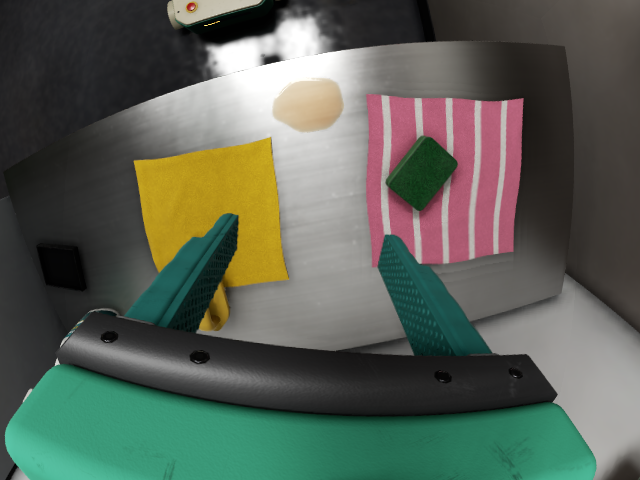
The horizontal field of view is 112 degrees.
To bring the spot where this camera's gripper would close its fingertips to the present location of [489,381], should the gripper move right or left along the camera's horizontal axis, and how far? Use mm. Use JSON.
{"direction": "right", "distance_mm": 50}

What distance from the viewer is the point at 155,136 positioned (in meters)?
0.44

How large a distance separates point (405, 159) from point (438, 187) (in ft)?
0.21

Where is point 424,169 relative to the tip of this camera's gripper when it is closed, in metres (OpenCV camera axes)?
(0.153, -0.100, 0.230)

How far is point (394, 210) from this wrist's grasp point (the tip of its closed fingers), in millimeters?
313

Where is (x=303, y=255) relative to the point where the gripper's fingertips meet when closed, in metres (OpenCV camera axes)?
(-0.020, 0.024, 0.308)

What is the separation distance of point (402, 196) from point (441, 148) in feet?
0.29

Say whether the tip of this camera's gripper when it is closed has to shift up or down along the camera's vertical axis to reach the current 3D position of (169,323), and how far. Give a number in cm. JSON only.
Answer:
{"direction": "down", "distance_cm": 2.5}

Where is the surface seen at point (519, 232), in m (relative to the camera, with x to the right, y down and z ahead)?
(0.359, -0.013, 0.513)

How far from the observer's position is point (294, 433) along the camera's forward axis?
52 mm

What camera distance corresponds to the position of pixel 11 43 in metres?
1.00

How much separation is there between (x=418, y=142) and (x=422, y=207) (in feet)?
0.31

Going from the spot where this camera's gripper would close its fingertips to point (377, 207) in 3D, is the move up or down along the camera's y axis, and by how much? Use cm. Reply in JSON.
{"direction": "up", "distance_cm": 5.0}

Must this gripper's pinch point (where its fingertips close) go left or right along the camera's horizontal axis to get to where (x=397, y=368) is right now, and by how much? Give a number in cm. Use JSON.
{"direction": "right", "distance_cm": 2.5}

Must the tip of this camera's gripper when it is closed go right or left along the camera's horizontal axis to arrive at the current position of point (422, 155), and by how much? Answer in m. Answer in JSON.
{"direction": "right", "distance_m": 0.149}

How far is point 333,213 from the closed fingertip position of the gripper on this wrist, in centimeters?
28.9

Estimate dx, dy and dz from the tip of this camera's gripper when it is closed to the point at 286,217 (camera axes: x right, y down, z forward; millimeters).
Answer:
(-45, -35, 285)

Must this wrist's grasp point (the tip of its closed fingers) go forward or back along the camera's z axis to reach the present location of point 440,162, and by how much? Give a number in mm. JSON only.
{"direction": "forward", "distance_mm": 227}

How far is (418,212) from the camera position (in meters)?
0.49

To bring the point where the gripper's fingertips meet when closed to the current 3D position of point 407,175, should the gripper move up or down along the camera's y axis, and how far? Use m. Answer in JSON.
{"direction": "up", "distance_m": 0.091}
